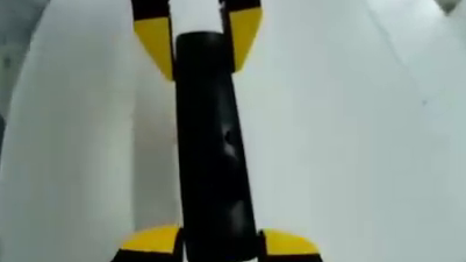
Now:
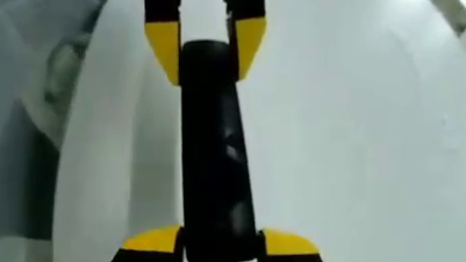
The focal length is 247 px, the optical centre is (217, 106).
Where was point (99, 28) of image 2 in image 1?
[44, 27]
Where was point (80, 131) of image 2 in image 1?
[21, 129]
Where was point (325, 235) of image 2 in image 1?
hidden
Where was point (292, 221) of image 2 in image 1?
hidden
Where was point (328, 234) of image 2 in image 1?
hidden
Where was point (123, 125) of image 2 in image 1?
[57, 121]
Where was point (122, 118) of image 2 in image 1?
[56, 114]
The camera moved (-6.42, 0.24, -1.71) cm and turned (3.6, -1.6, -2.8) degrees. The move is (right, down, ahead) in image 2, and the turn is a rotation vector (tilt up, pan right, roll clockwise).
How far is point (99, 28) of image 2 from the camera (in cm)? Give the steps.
In image 1: (44, 27)
Lens distortion: too large to triangulate
Depth ~ 29.1 cm
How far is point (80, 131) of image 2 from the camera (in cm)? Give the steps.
In image 1: (21, 129)
Lens distortion: too large to triangulate
Depth ~ 22.0 cm
